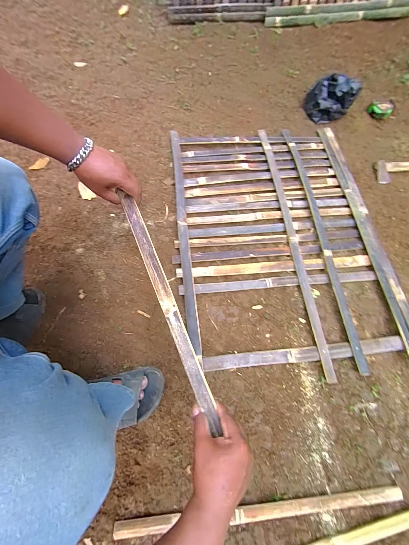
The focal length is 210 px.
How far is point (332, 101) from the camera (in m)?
0.824
